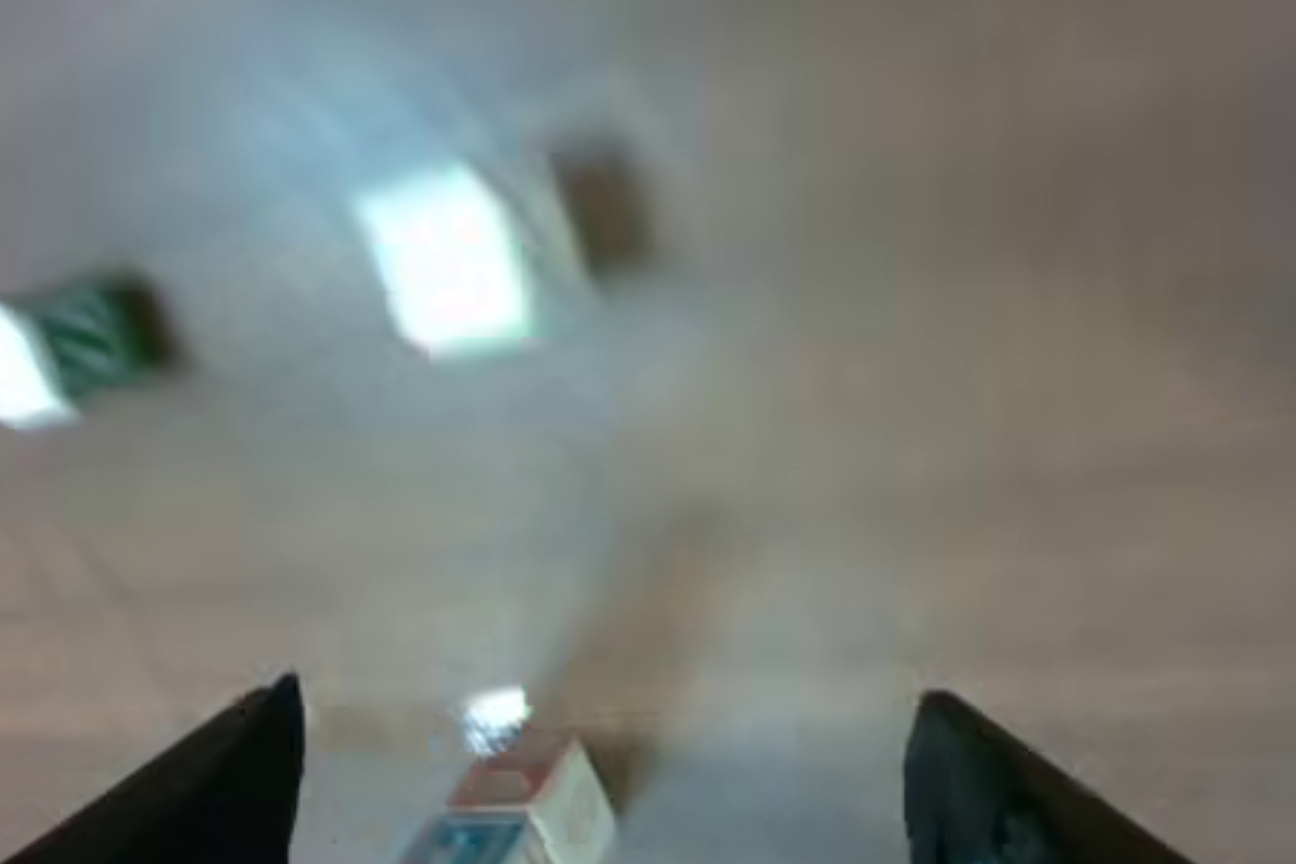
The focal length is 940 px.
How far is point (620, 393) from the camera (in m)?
0.211
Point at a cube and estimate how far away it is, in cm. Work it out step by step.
Location: (534, 781)
Edge pixels: (493, 757), (609, 848)
Apparent size = √((609 - 493)² + (848 - 757)²) = 147 px
Physical size ≈ 3.9 cm
Depth = focal length × physical size / apparent size = 940 × 3.9 / 147 = 24.9 cm
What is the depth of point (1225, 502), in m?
0.169
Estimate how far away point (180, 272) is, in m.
0.251
